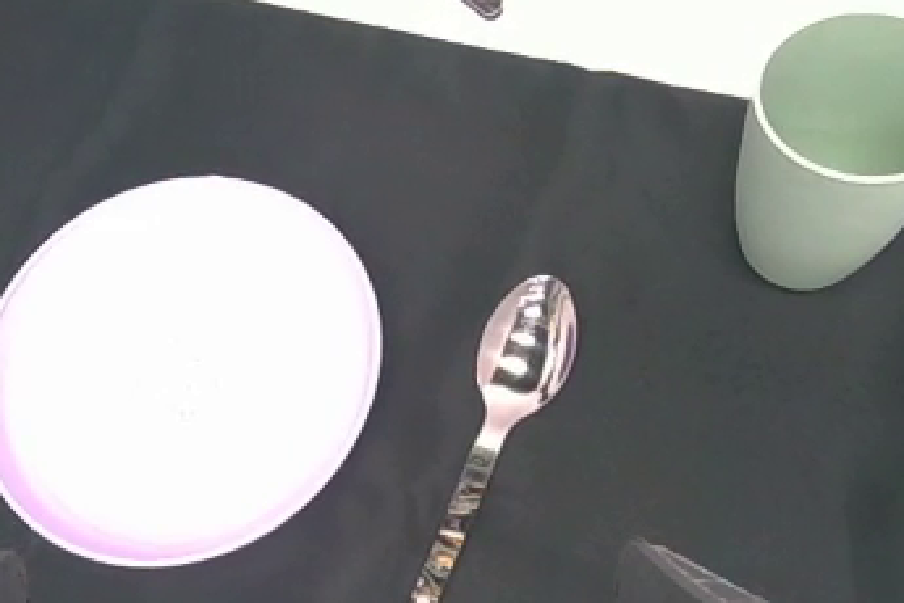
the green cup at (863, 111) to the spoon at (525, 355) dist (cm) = 16.6
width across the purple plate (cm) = 19.7
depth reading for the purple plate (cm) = 50.0
